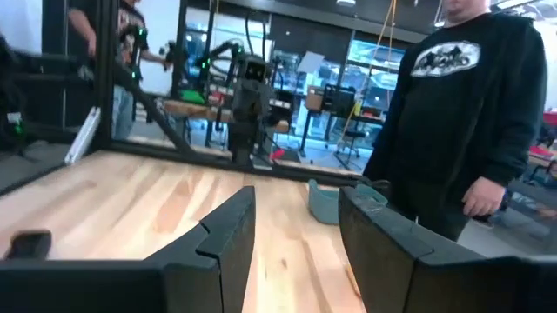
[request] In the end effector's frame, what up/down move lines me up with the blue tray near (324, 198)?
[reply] Move 210mm down.
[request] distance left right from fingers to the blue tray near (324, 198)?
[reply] Just about 78mm to the right.
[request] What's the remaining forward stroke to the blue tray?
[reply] 384mm.
